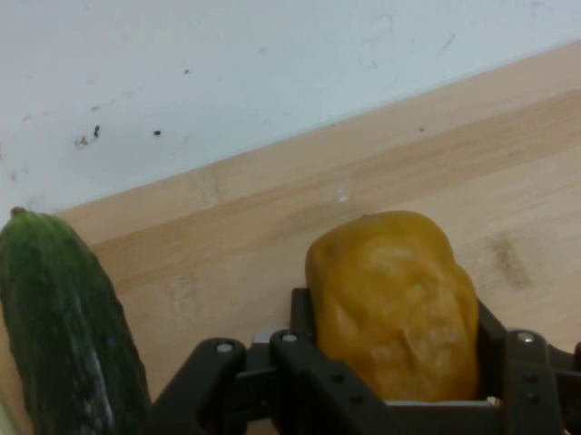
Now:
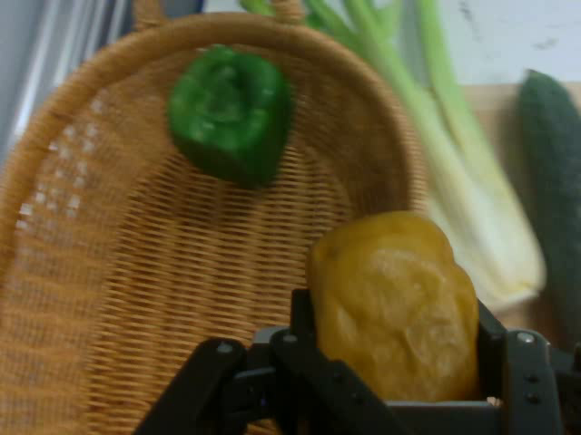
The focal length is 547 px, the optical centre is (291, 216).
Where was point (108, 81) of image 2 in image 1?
out of view
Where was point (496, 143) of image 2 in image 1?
[9, 347]
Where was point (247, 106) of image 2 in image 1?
out of view
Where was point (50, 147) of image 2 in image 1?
out of view
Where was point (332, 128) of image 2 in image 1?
out of view
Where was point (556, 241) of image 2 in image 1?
out of view
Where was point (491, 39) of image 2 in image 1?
[6, 164]
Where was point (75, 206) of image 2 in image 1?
out of view
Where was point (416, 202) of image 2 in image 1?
out of view
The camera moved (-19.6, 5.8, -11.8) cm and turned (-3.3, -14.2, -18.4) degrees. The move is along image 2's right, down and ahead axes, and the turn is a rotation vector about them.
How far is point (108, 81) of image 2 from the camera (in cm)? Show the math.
Same point in image 1: out of view, so can't triangulate
Depth by eye ≈ 39.0 cm
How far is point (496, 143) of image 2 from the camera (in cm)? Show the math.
Same point in image 1: (9, 347)
Lens distortion: small
Corrected for the turn = (9, 347) rotated by (3.3, 14.2, 18.4) degrees = (145, 238)
Parallax in x = 145 - 496 = -351 px
Pixels from centre = 145 - 291 = -146 px
Depth = (focal length * move right - pixels from centre * move ahead) / parallax = (547 * (-19.6) - (-146) * (-11.8)) / (-351) = (-10721.2 - 1722.8) / (-351) = -12444 / (-351) = 35.5 cm
